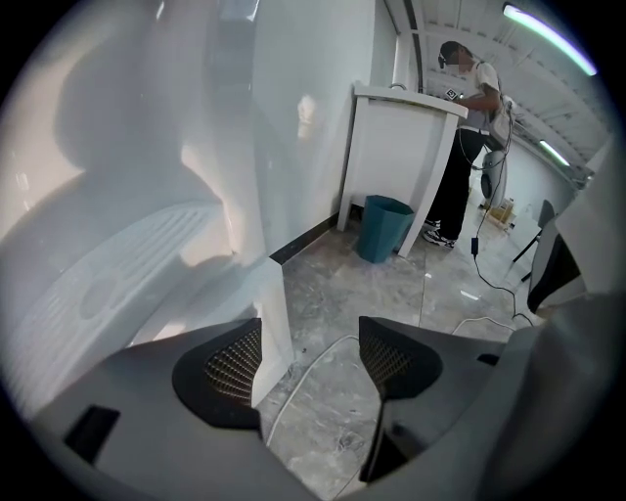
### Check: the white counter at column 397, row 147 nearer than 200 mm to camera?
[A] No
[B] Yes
[A] No

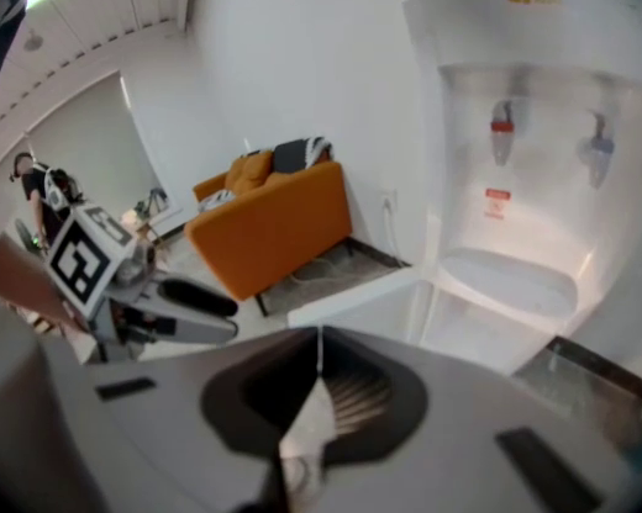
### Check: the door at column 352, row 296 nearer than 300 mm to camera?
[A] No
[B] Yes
[A] No

